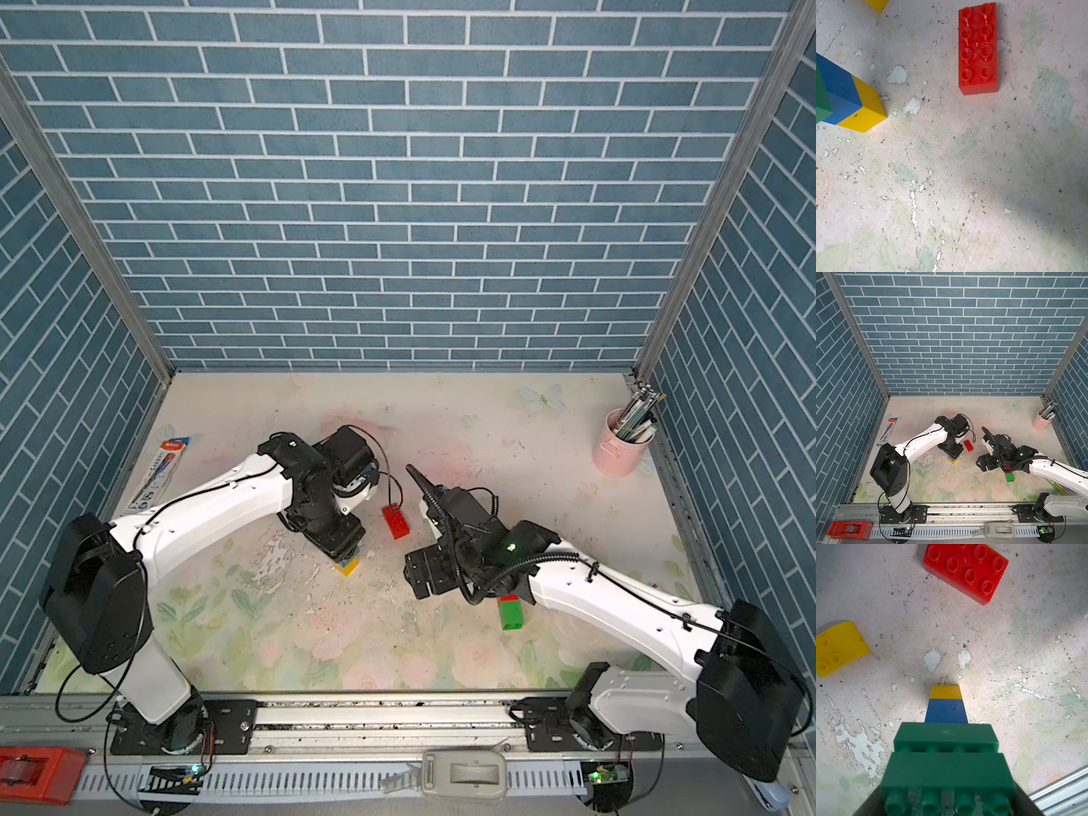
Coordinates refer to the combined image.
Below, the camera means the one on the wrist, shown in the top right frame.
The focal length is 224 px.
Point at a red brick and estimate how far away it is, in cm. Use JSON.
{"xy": [979, 48], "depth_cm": 18.4}
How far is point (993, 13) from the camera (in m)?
0.183
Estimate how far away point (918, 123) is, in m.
0.218
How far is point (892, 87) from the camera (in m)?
0.227
